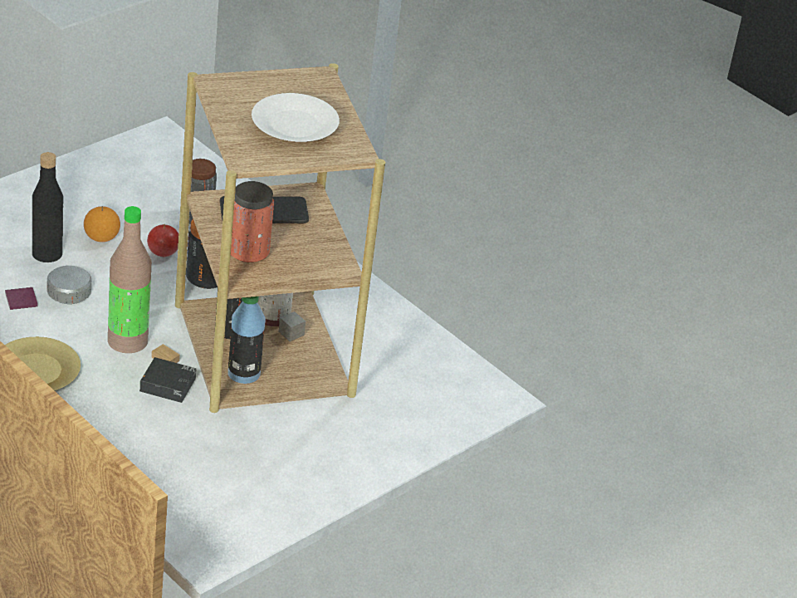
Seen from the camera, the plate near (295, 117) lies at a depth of 12.1 ft.
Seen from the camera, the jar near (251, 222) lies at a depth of 12.2 ft.
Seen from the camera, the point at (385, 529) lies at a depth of 15.8 ft.
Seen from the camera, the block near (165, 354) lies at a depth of 12.9 ft.
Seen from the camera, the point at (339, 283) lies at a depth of 12.3 ft.
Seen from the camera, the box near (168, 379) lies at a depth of 12.7 ft.
